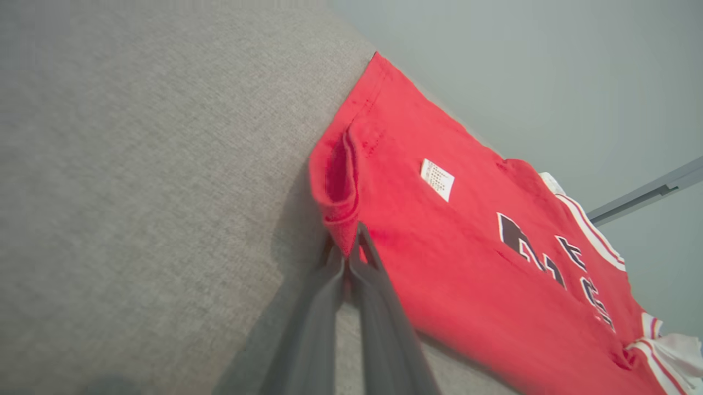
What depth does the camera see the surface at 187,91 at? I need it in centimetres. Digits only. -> 11.9
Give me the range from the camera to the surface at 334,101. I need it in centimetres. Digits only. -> 17.6
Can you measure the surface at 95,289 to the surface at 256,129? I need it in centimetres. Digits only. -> 8.7
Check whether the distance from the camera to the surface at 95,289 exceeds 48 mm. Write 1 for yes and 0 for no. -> 1
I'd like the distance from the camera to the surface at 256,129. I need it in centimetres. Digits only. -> 12.8
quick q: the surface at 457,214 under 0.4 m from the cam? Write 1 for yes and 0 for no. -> 1
